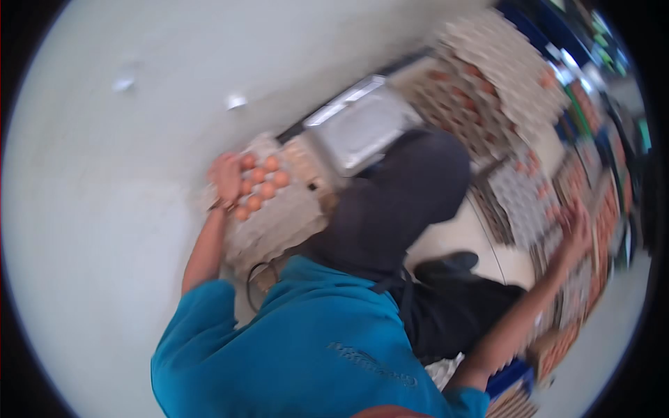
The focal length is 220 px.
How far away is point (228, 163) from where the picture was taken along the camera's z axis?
18.52 inches

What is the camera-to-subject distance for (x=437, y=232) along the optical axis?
0.775 metres

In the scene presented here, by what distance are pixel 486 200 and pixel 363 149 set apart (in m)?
0.487

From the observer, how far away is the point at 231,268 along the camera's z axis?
53.6cm

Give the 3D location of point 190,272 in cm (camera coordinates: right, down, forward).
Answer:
(-26.6, 13.3, 32.9)

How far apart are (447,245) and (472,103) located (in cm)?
59.2

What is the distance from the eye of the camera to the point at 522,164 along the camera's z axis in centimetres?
51.2

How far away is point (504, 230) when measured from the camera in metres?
0.587

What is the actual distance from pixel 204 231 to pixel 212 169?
0.168 meters

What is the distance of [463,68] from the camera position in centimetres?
32.3

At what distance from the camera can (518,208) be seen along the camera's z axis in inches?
20.03

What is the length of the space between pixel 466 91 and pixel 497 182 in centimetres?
35.3

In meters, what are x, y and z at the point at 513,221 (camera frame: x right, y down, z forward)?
(0.617, 0.062, 0.519)

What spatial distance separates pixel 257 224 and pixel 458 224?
72.6 centimetres

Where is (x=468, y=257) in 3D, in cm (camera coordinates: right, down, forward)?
(52.4, 20.9, 66.7)

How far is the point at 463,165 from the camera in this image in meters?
0.302

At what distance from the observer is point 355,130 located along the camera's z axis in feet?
2.194
